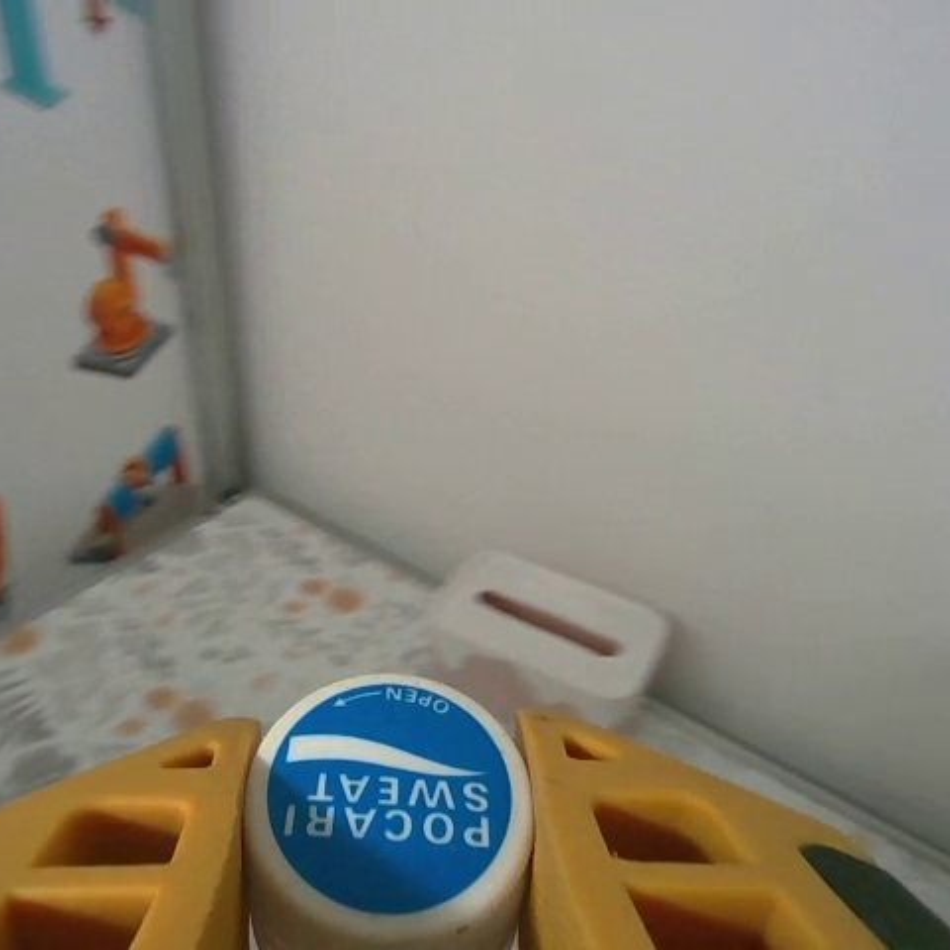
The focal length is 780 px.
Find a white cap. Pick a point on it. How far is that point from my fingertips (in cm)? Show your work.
Where the fingertips would meet: at (387, 757), depth ≈ 9.4 cm
White cap: at (386, 812), depth ≈ 7.6 cm
Ahead = object depth - fingertip depth = 7.6 - 9.4 = -1.8 cm
Right of the fingertips ≈ 0.0 cm
Down from the fingertips ≈ -0.1 cm
Total distance = sqrt(ahead^2 + right^2 + down^2) = sqrt((-1.8)^2 + 0.0^2 + (-0.1)^2) = 1.8 cm
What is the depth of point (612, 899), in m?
0.061
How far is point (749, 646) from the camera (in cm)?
66.8
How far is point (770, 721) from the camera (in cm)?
68.5
